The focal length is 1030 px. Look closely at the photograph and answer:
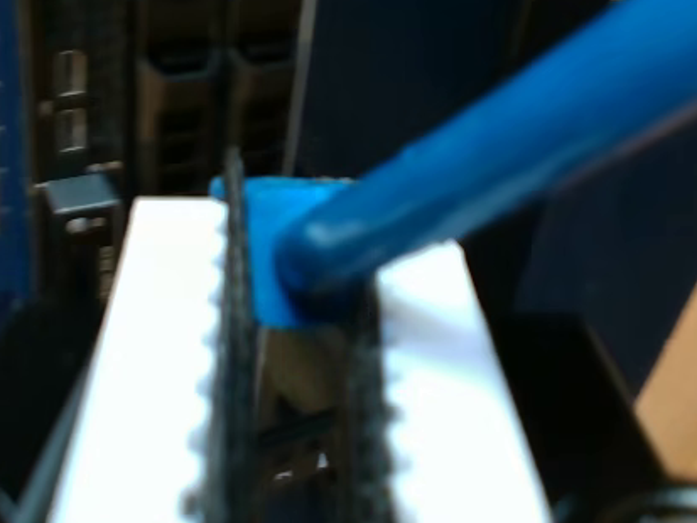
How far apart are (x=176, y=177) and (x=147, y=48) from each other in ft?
0.173

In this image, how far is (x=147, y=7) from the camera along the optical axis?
0.291 meters

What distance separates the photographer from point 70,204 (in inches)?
12.42

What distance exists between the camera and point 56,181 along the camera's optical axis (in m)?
0.320

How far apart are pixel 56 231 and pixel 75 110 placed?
40mm

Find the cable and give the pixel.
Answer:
[569, 93]

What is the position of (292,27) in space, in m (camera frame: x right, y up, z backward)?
(-0.017, 0.073, -0.320)

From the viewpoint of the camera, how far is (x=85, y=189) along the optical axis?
1.050 feet

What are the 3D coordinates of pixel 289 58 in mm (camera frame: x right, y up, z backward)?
(-19, 65, -328)

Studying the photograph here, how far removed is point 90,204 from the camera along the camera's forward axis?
318mm

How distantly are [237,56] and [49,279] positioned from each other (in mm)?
99

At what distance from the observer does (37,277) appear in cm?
34.5

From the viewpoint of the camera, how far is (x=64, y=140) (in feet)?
1.022

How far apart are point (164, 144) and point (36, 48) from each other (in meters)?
0.055

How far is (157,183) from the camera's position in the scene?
0.338 m
